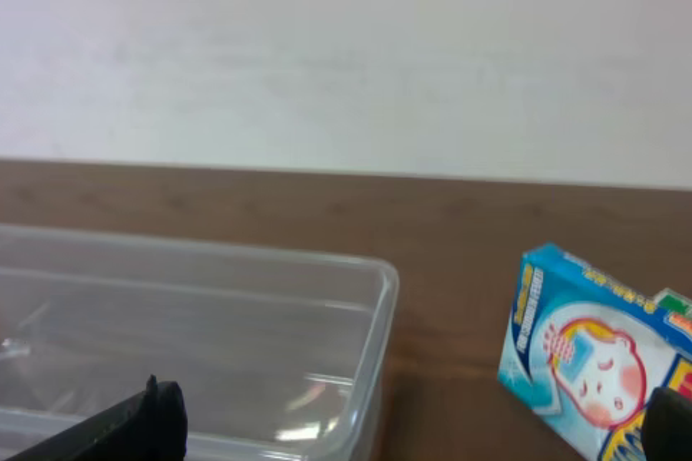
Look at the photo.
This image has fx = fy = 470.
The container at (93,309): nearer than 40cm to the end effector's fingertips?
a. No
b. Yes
b. Yes
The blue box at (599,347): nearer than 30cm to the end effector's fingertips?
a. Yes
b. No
a. Yes
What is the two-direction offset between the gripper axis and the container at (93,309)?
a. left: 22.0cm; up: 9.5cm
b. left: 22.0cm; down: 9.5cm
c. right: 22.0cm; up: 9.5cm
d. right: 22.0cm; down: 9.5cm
b. left: 22.0cm; down: 9.5cm
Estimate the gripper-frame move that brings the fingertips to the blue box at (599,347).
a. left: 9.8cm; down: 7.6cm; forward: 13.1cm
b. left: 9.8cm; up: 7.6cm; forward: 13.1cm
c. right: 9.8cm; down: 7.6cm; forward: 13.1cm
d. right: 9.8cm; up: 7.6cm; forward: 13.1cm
c. right: 9.8cm; down: 7.6cm; forward: 13.1cm
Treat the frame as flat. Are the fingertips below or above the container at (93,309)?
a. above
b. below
b. below
